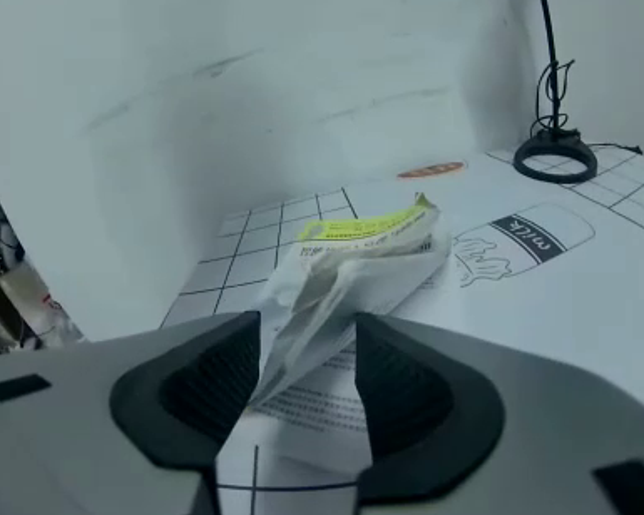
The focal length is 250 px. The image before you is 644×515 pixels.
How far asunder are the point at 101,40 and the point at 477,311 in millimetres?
766

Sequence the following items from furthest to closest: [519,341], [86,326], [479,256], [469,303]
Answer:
[86,326] > [479,256] > [469,303] > [519,341]

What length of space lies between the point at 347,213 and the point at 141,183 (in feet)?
1.537

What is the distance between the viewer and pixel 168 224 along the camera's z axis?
0.540 m

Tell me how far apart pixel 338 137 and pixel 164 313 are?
71.3cm

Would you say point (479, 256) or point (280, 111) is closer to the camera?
point (479, 256)

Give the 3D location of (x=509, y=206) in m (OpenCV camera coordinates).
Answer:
(0.251, -0.055, 0.294)

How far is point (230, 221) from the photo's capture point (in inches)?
18.62

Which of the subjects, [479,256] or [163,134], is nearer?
[479,256]

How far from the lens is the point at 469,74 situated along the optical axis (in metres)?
0.367

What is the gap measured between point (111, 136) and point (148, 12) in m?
0.282

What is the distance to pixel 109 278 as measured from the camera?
0.650 m

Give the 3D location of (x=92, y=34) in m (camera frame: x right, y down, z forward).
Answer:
(-0.495, -0.437, 0.275)

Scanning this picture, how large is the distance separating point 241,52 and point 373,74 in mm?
248

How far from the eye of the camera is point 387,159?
462 millimetres

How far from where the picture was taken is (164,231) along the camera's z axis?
0.551 m

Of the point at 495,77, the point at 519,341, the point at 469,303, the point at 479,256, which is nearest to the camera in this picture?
the point at 519,341

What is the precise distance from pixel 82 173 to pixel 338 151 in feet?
2.088

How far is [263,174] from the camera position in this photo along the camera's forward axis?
474 mm

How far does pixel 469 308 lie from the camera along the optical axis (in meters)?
0.206

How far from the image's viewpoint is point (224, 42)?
1.071 ft

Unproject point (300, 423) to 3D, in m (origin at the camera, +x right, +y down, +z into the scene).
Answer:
(-0.013, 0.111, 0.162)
